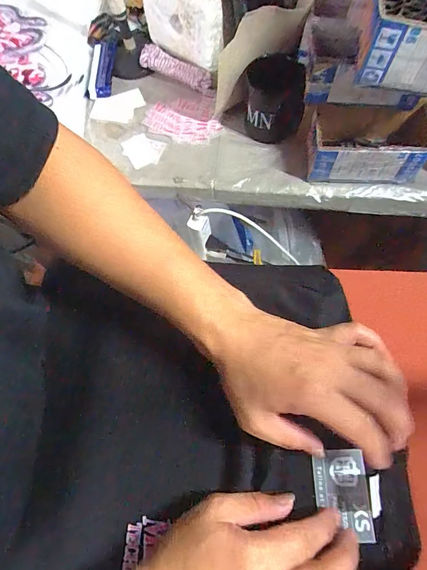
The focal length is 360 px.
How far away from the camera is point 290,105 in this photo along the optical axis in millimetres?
511

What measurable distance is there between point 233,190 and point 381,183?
0.734 ft

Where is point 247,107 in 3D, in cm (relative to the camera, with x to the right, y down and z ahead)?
(5.1, -26.9, 54.0)

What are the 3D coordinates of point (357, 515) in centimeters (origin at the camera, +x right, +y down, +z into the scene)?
(11.3, 18.0, 28.4)

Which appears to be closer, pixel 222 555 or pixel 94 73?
pixel 222 555

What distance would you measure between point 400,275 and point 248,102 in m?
0.342

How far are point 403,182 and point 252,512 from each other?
484 mm

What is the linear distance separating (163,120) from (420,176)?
420 mm

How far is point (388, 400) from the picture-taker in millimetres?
246

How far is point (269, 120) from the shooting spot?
21.49 inches

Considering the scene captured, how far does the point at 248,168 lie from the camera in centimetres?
56.6

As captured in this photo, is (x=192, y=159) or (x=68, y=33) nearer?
(x=192, y=159)

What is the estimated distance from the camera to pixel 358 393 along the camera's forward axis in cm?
24.6

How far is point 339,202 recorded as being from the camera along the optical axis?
54.6cm

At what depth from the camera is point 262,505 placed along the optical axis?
27.2cm

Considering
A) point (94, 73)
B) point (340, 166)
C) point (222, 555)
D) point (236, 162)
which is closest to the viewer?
point (222, 555)

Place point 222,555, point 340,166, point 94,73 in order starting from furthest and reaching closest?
point 94,73 → point 340,166 → point 222,555

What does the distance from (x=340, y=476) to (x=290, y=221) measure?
511 millimetres

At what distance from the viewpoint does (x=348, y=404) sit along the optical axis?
24.5cm

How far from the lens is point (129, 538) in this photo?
0.295 metres

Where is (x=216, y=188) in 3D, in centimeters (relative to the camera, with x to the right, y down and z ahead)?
(0.4, -15.1, 56.0)

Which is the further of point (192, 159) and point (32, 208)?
point (192, 159)

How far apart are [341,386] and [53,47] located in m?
0.799
